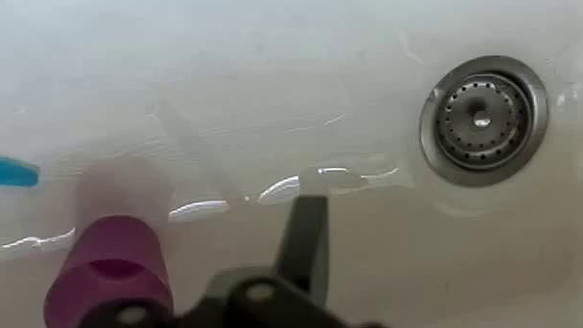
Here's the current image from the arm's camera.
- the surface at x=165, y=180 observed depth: 52.9 cm
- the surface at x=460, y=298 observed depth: 61.4 cm
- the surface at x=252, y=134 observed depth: 52.6 cm
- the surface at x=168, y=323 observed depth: 11.2 cm
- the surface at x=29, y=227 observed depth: 52.6 cm
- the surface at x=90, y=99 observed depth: 49.7 cm
